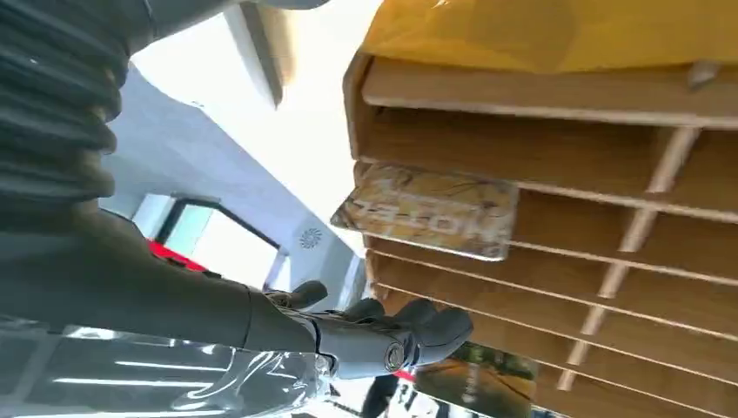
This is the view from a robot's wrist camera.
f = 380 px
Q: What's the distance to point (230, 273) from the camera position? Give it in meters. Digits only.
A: 3.55
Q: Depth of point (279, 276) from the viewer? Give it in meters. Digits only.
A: 4.13
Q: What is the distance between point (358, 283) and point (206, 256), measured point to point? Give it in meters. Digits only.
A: 1.87
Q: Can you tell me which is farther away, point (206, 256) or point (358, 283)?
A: point (206, 256)
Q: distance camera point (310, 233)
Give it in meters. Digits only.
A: 1.52
